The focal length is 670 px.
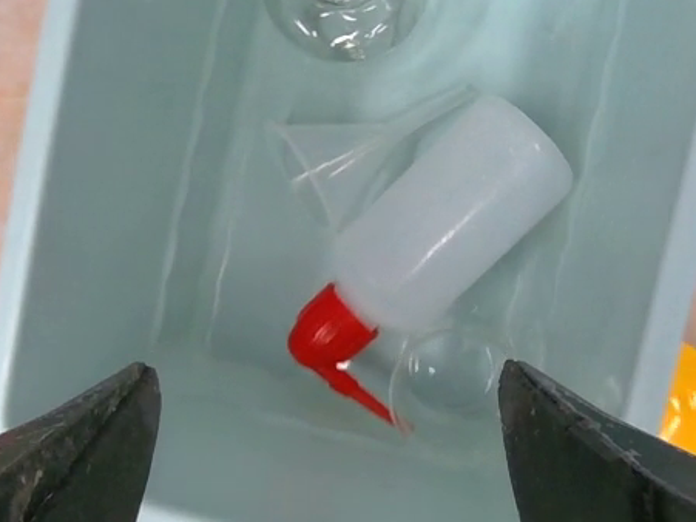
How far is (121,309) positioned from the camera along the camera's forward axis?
27.8cm

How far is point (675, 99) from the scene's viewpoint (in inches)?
8.40

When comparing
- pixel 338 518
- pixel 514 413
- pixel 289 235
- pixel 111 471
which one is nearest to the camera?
pixel 111 471

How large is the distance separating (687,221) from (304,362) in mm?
179

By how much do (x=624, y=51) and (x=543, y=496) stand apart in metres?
0.228

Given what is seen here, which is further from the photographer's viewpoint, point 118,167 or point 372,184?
point 372,184

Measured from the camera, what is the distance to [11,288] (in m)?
0.215

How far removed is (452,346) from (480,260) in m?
0.060

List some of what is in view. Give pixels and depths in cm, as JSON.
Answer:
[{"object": "teal bin", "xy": [37, 218], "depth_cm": 21.6}, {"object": "squeeze bottle", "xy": [449, 210], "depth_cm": 29.4}]

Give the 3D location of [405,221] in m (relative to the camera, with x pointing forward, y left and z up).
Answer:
(0.300, -0.026, 0.017)

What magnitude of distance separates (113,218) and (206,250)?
0.094m

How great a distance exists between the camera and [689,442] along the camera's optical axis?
245mm

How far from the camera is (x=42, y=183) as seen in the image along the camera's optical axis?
0.215 m

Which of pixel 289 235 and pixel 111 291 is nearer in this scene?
pixel 111 291

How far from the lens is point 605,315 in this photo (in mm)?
234

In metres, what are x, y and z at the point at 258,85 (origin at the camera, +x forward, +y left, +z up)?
(0.353, 0.047, 0.091)

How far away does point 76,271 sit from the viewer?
0.241 m

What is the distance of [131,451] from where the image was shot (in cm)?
12.7
